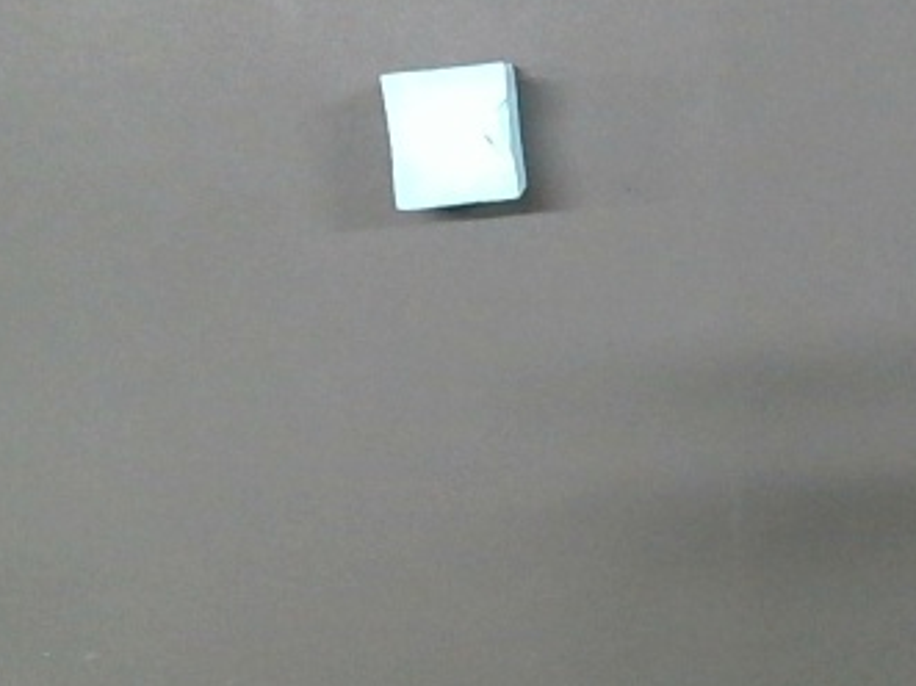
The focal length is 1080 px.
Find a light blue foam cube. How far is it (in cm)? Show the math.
Location: (455, 117)
Opposite edges: (447, 70), (462, 202)
Span in pixels = sqrt((462 - 447)**2 + (202 - 70)**2) = 133 px
Real span ~ 6.1 cm
Depth = focal length * real span / span in pixels = 1080 * 6.1 / 133 = 49.5 cm
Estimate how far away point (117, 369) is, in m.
0.58
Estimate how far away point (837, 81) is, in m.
0.54
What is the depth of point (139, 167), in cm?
55.6
